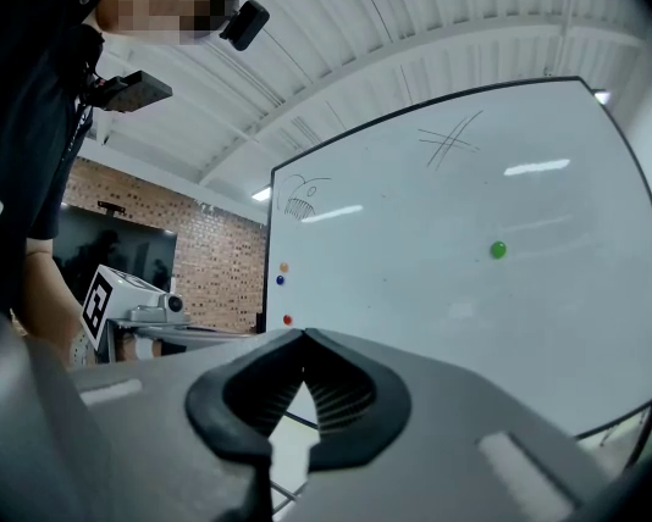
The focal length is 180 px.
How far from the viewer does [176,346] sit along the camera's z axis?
0.112 meters

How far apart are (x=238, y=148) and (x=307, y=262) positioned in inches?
73.42

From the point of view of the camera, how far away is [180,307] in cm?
17.3

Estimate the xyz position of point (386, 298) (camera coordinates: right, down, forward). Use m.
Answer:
(0.138, 0.086, 0.418)

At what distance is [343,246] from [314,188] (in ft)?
0.744

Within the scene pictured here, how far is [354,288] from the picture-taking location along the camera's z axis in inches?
18.12

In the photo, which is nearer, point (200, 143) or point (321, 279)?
point (321, 279)

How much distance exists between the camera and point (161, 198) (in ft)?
5.674

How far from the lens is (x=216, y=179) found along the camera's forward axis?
2.283 metres

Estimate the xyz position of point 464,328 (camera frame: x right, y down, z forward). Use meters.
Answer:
(0.282, 0.142, 0.329)

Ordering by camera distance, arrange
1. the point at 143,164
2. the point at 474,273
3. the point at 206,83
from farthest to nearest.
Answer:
the point at 143,164, the point at 206,83, the point at 474,273

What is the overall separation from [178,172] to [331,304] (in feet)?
9.116

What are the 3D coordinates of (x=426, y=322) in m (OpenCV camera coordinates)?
(0.214, 0.133, 0.369)

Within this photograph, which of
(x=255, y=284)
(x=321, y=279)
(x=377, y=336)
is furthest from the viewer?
(x=255, y=284)

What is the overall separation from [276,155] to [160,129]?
142.6 centimetres

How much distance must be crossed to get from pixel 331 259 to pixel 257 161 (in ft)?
7.347

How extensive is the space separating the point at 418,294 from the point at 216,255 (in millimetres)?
2731

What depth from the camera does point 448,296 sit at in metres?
0.354

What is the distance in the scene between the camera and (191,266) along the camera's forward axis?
2.097m

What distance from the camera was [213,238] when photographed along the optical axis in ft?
7.836

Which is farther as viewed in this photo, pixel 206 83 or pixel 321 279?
pixel 206 83

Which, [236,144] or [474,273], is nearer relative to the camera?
[474,273]

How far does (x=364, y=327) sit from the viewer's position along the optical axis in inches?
17.07
